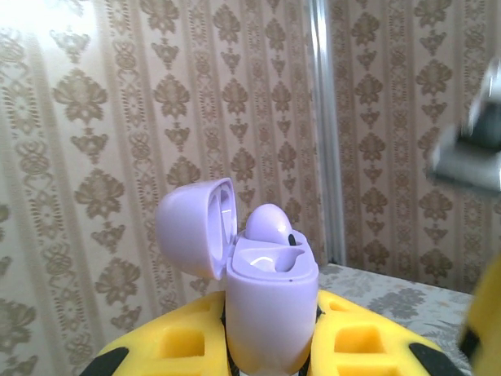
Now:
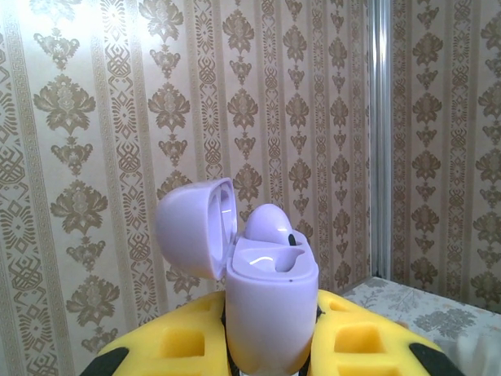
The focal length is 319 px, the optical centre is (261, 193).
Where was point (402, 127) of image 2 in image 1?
[347, 110]
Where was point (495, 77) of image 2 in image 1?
[430, 55]
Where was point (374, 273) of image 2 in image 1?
[329, 260]
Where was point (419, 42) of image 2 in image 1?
[356, 22]
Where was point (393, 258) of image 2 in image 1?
[347, 243]
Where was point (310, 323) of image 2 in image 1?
on the gripper
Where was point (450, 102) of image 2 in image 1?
[390, 82]
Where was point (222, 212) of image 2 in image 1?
moved
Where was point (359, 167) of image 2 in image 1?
[307, 153]
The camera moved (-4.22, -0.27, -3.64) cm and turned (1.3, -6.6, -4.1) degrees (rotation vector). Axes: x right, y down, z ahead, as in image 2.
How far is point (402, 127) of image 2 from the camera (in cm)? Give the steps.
Same point in image 1: (347, 110)
Lens distortion: small
Without the rotation = (347, 110) rotated by (-1.3, 6.6, 4.1) degrees = (393, 122)
Disparity in x = 393 - 402 = -9 px, too small to triangulate
Depth by eye ~ 80.6 cm
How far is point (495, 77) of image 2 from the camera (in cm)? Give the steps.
Same point in image 1: (430, 55)
Lens distortion: small
Without the rotation = (430, 55) rotated by (-1.3, 6.6, 4.1) degrees = (489, 68)
Disparity in y = 68 - 77 = -9 px, too small to triangulate
Depth by eye ~ 64.2 cm
